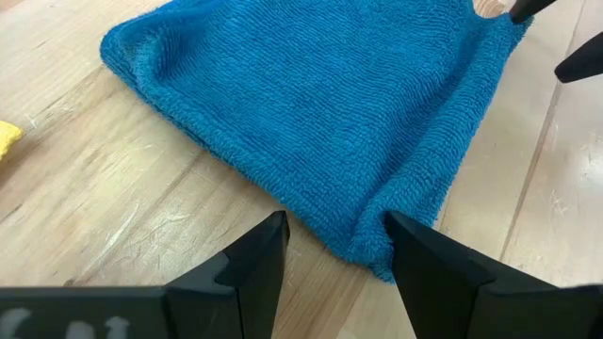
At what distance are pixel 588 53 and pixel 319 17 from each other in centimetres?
11.2

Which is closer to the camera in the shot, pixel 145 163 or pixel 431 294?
pixel 431 294

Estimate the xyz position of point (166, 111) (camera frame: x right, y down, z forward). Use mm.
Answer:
(-49, -22, 108)

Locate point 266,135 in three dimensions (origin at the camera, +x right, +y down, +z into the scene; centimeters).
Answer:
(-1.4, -1.4, 11.2)

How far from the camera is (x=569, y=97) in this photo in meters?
0.156

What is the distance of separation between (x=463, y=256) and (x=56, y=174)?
12.8cm

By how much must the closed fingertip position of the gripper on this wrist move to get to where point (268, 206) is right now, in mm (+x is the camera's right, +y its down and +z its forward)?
(-23, -7, 1)

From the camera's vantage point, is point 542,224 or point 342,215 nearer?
point 342,215

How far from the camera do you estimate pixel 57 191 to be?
10.2cm

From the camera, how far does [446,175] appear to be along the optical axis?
0.371 feet

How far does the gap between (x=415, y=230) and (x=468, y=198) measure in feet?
0.185

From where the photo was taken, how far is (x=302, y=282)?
4.18 inches

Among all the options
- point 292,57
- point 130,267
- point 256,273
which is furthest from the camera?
point 292,57

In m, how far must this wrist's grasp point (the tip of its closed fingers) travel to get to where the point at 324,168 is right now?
0.021

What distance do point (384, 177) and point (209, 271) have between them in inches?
2.83

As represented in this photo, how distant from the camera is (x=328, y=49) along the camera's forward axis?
0.129 m

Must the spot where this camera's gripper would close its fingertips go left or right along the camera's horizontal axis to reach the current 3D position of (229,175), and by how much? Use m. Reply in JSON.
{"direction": "left", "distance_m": 0.037}

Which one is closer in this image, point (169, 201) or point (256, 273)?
point (256, 273)

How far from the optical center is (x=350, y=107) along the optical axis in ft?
0.395

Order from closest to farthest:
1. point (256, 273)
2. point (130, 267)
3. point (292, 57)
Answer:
1. point (256, 273)
2. point (130, 267)
3. point (292, 57)

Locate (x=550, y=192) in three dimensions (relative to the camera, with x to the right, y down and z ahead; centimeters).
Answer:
(11.0, 0.9, 13.5)

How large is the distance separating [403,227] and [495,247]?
0.060 metres

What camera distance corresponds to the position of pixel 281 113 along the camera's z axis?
0.116 m

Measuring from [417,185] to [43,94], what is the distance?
0.466 feet

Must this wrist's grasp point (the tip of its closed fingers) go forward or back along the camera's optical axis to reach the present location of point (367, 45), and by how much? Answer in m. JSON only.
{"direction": "forward", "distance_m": 0.023}

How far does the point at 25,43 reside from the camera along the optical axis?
11.8 centimetres

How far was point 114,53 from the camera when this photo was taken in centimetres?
10.8
